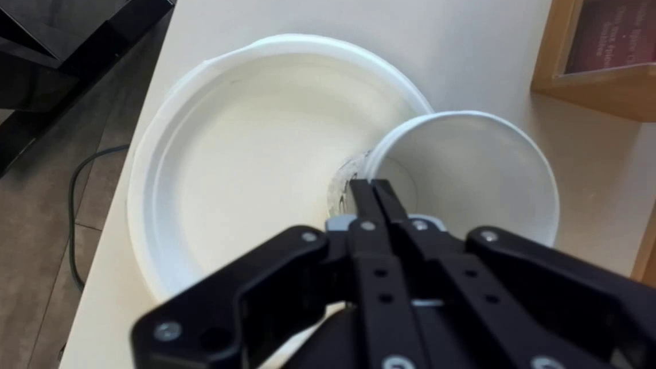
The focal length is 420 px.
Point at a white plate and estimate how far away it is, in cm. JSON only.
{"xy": [290, 104], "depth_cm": 28.9}
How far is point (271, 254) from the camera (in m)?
0.112
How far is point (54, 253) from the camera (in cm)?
109.3
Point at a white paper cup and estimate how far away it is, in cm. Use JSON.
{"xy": [463, 166], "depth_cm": 21.5}
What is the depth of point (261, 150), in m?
0.291
